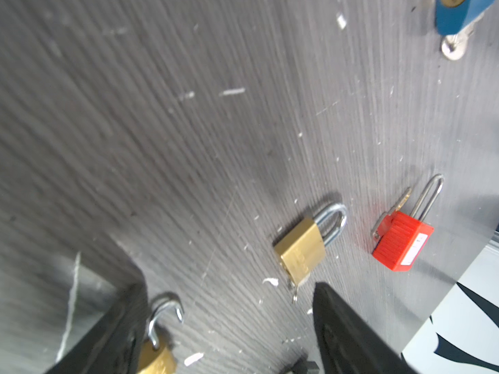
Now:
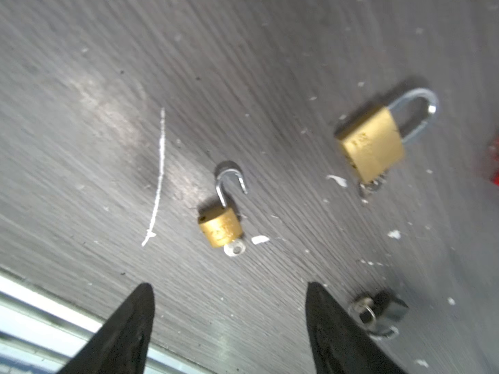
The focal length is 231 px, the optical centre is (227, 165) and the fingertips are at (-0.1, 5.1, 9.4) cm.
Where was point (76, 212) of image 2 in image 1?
out of view
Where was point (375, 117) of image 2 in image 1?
[307, 232]
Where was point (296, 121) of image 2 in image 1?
[240, 239]
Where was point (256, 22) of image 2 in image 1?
[208, 154]
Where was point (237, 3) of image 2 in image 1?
[189, 137]
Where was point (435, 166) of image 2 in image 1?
[340, 252]
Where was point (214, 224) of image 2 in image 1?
out of view
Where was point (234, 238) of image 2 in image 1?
out of view
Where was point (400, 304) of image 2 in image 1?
[313, 368]
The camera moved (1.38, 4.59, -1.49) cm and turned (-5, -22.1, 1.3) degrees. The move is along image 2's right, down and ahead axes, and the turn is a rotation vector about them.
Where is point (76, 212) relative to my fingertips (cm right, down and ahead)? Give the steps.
In image 1: out of view, so can't triangulate
Depth by eye ≈ 12.2 cm
Right of the camera ≈ -8.0 cm
Down from the camera ≈ 2.3 cm
Offset = (right, down, depth) - fingertips = (-8.0, 2.3, 12.2) - (-0.1, 5.1, 9.4) = (-7.9, -2.8, 2.8) cm
Would closing now pinch that exact spot? no
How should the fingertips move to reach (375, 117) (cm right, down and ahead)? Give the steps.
In image 1: (307, 232)
Lens distortion: small
Without the rotation = (307, 232) rotated by (5, 22.1, -1.3) degrees = (427, 221)
Disparity in y = 221 - 117 = 104 px
Pixels from centre = 221 - 165 = 56 px
Depth = (focal length · move down - pixels from centre · move ahead) / disparity = (231 · 4.59 - 56 · (-1.49)) / 104 = (1060.29 - (-83.44)) / 104 = 1143.73 / 104 = 11.0 cm
Right of the camera = (x - centre x) · depth / focal length = (375 - 227) · 11.0 / 231 = 7.0 cm
Down from the camera = (y - centre y) · depth / focal length = (117 - 165) · 11.0 / 231 = -2.3 cm
Offset = (right, down, depth) - fingertips = (7.0, -2.3, 11.0) - (-0.1, 5.1, 9.4) = (7.1, -7.4, 1.6) cm
Would closing now pinch that exact spot? no
